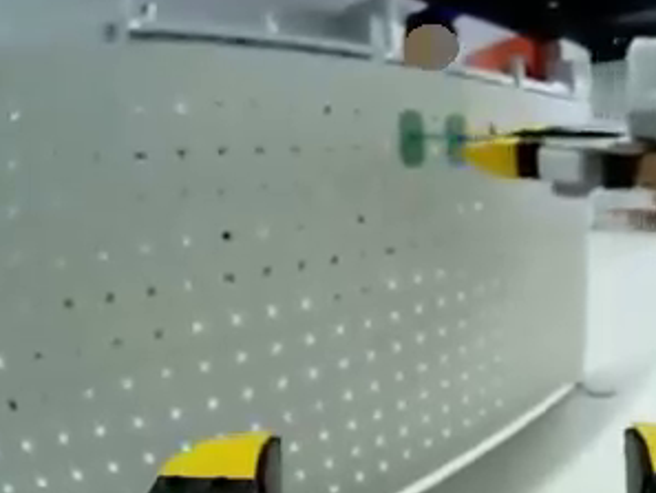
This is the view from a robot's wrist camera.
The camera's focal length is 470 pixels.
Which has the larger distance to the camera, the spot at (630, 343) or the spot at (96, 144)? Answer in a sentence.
From the camera's viewpoint, the farther of the spot at (630, 343) and the spot at (96, 144) is the spot at (630, 343).
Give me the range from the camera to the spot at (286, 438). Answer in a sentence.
From the lens, the spot at (286, 438) is about 316 mm away.
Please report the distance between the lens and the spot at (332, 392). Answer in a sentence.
The distance between the lens and the spot at (332, 392) is 335 mm.
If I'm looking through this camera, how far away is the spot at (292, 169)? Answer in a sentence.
The range from the camera to the spot at (292, 169) is 305 mm.
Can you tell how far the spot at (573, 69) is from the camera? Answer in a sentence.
Measured from the camera, the spot at (573, 69) is 4218 mm away.
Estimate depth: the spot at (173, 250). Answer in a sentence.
The camera sees the spot at (173, 250) at a depth of 269 mm.
